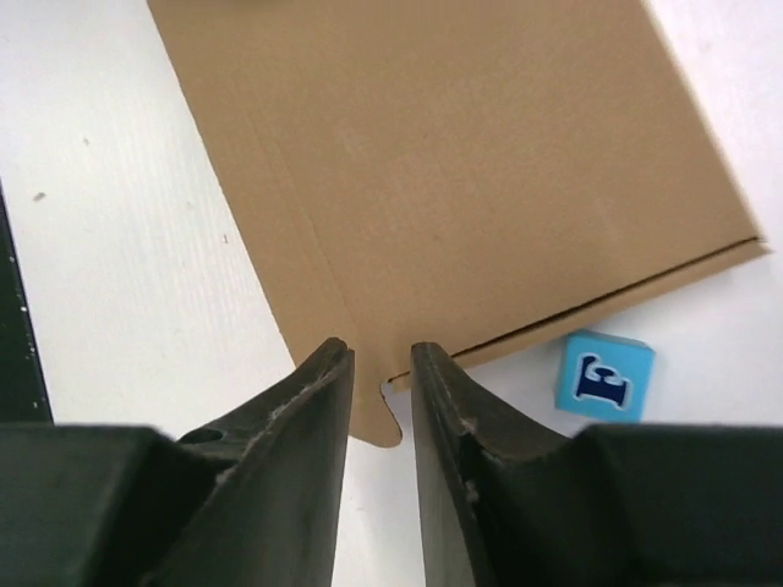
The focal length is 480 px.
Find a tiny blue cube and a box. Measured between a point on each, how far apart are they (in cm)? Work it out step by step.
Tiny blue cube: pixel (602, 377), depth: about 16.7 cm
Box: pixel (453, 159), depth: about 16.5 cm
Gap in the image plane: about 9.2 cm
Depth gap = 16.7 - 16.5 = 0.2 cm
Total distance = sqrt(gap in the image plane^2 + depth gap^2) = sqrt(9.2^2 + 0.2^2) = 9.2 cm
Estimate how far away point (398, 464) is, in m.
0.213
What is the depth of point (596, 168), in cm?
15.2
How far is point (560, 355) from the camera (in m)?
0.189
